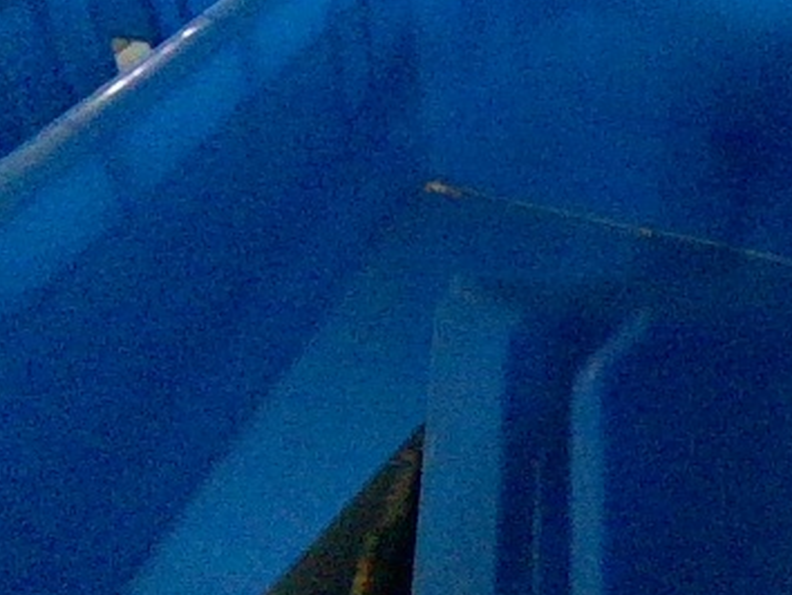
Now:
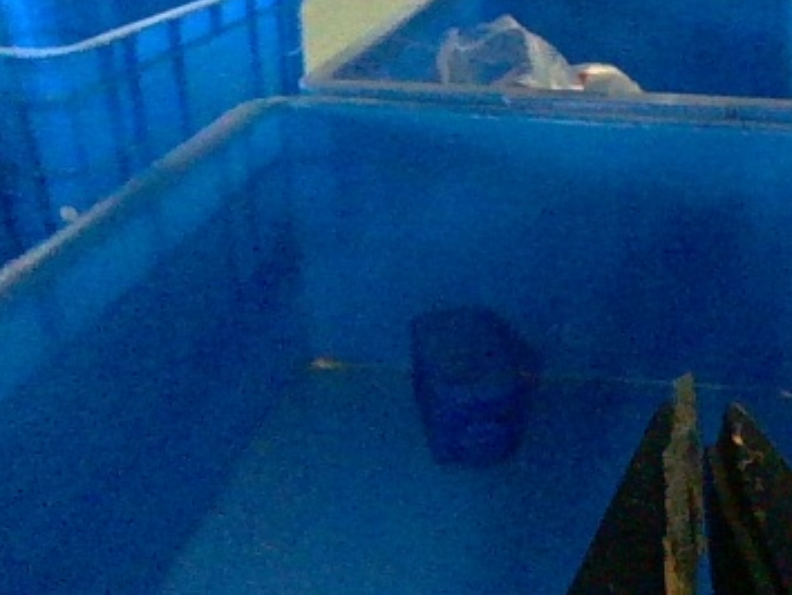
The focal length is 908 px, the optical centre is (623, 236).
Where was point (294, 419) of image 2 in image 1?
[401, 250]
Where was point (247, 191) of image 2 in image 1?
[360, 5]
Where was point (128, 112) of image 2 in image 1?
out of view
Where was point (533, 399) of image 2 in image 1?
[653, 263]
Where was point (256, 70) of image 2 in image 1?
out of view
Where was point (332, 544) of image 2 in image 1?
[424, 399]
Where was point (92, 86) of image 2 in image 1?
out of view
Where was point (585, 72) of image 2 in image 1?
out of view
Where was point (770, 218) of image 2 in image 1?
out of view
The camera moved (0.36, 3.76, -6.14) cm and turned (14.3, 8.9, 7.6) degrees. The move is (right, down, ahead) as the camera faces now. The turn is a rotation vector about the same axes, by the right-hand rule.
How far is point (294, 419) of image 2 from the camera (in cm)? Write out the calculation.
Match in image 1: (401, 250)
Lens distortion: small
Corrected for the turn = (401, 250) rotated by (-14.3, -8.9, -7.6) degrees = (251, 532)
Parallax in y = 532 − 419 = 113 px
Pixels from centre = 532 − 236 = 296 px
Depth = (focal length × move down − pixels from centre × move ahead) ÷ parallax = (908 × 3.76 − 296 × (-6.14)) ÷ 113 = (3414.08 − (-1817.44)) ÷ 113 = 5231.52 ÷ 113 = 46.3 cm
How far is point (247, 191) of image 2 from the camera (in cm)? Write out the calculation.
Match in image 1: (360, 5)
Lens distortion: small
Corrected for the turn = (360, 5) rotated by (-14.3, -8.9, -7.6) degrees = (193, 277)
Parallax in y = 277 − 191 = 86 px
Pixels from centre = 277 − 236 = 41 px
Depth = (focal length × move down − pixels from centre × move ahead) ÷ parallax = (908 × 3.76 − 41 × (-6.14)) ÷ 86 = (3414.08 − (-251.74)) ÷ 86 = 3665.82 ÷ 86 = 42.6 cm
